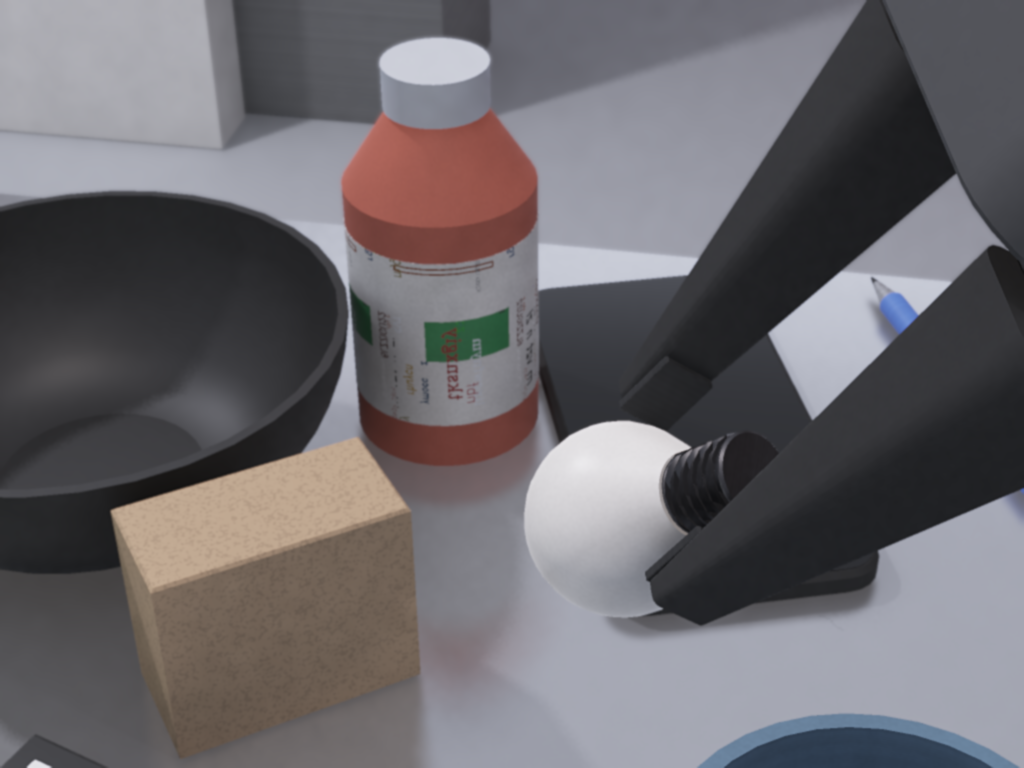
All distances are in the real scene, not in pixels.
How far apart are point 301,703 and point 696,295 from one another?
16.0cm

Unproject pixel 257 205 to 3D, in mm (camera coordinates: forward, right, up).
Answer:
(2151, -317, 223)

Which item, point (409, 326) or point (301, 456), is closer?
point (301, 456)

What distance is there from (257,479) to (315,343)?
94 millimetres

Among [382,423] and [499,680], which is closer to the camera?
[499,680]

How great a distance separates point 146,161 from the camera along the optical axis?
7.383 feet

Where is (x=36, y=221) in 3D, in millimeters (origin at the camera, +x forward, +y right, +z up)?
(533, -147, 50)

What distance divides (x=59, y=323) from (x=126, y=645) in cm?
13.1

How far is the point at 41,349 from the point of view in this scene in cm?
53.7

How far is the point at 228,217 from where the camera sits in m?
0.529

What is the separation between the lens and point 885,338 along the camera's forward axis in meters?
0.566

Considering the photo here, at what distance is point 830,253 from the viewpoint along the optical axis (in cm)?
32.5

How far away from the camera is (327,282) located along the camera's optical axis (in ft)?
1.631

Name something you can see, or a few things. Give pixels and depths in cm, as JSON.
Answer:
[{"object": "bottle", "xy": [442, 263], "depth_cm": 47.3}]

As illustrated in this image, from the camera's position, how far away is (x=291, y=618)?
1.348 feet

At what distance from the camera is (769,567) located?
0.292m

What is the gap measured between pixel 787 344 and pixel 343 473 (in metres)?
0.197

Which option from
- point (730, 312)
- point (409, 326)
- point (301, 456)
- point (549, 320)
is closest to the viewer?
point (730, 312)
